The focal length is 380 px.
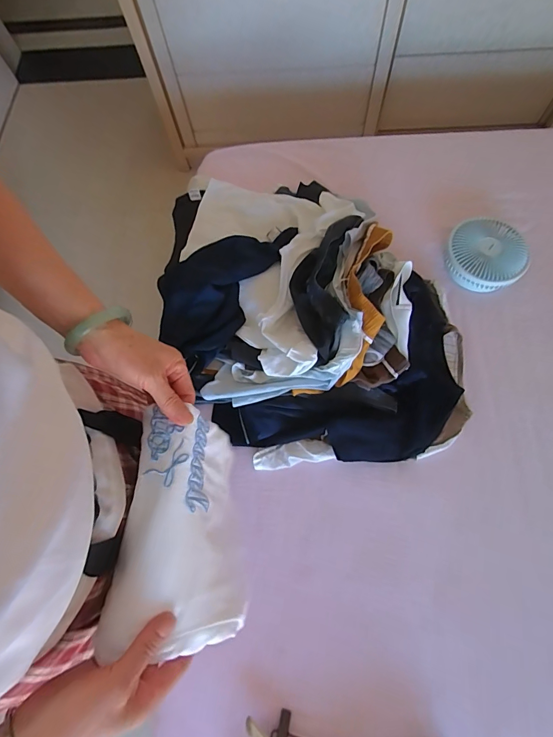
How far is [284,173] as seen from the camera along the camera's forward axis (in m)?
1.024

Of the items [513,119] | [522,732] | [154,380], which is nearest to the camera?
[154,380]

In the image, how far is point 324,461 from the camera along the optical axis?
0.777 m

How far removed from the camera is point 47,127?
177.2cm

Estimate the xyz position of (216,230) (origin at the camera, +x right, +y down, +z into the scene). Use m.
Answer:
(-0.153, -0.352, 0.959)

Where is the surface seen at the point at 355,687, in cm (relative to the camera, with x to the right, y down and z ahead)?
(14.0, 56.1, 67.2)

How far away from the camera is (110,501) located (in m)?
0.352

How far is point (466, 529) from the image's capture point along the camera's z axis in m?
0.771

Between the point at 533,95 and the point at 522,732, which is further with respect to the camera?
the point at 533,95

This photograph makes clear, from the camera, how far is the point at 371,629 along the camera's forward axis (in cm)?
71.2

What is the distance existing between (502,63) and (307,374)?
1411 mm

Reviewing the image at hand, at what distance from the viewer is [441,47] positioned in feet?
4.595

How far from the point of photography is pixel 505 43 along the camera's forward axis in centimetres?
131.4

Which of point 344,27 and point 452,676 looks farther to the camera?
point 344,27

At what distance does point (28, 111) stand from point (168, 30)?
3.697ft

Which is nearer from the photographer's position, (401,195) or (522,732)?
(522,732)

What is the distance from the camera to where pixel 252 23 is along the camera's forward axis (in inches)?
45.20

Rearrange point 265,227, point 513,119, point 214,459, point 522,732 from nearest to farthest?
point 214,459
point 522,732
point 265,227
point 513,119

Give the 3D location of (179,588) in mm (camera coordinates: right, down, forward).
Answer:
(-89, 203, 352)

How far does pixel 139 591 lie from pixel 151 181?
175.3 centimetres

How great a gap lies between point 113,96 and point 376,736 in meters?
2.453

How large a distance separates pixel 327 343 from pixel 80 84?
203.1 cm

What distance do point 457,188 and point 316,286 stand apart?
54.6 centimetres
